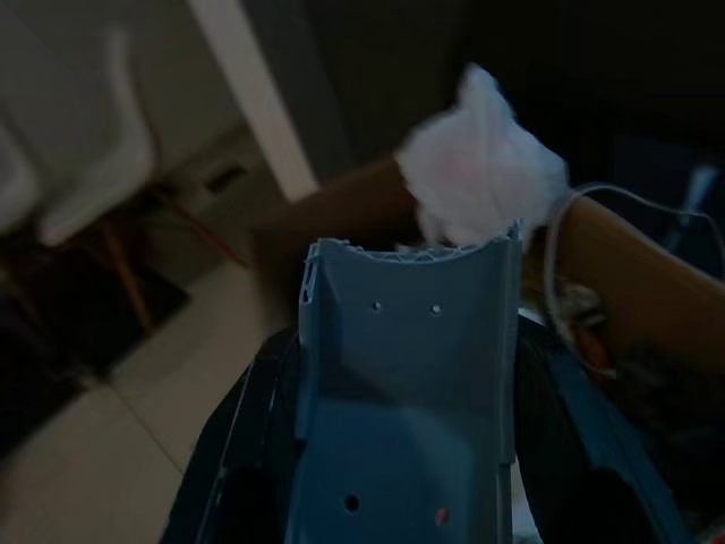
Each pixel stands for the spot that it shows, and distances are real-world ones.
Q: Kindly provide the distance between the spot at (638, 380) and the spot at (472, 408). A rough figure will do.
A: 27 cm.
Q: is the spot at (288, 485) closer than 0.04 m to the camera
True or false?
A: False.
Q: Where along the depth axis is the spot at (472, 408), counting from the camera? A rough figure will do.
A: 10 cm.
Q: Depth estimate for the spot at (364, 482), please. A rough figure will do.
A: 10 cm.
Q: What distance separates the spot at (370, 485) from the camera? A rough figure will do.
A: 10 cm.
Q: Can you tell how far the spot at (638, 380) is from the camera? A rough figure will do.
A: 31 cm.
